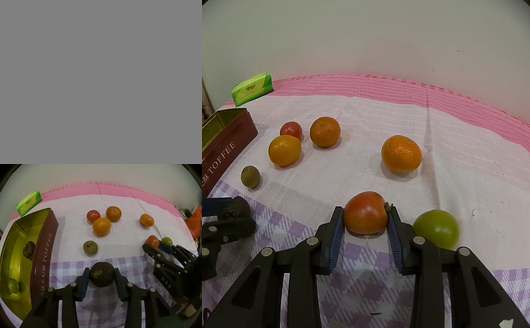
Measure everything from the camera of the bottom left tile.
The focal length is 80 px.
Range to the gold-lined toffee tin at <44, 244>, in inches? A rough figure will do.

4 inches

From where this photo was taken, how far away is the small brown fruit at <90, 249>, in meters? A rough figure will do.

0.12 meters

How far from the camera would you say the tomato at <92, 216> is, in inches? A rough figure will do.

6 inches

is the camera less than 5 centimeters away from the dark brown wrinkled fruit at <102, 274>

no

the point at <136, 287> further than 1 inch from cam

yes

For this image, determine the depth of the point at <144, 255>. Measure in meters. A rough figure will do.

0.15 meters

